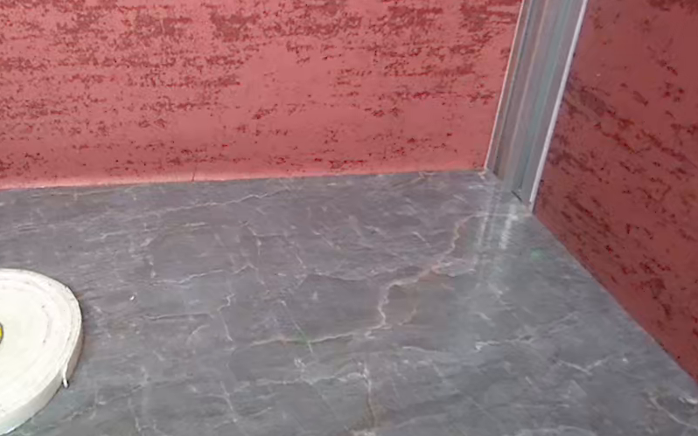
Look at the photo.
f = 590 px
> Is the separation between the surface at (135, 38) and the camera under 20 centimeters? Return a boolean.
false
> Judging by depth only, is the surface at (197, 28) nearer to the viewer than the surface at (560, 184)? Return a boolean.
true
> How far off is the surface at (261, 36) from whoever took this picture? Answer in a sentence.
It's roughly 45.1 centimeters from the lens.
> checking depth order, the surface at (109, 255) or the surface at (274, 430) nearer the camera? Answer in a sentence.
That would be the surface at (274, 430).
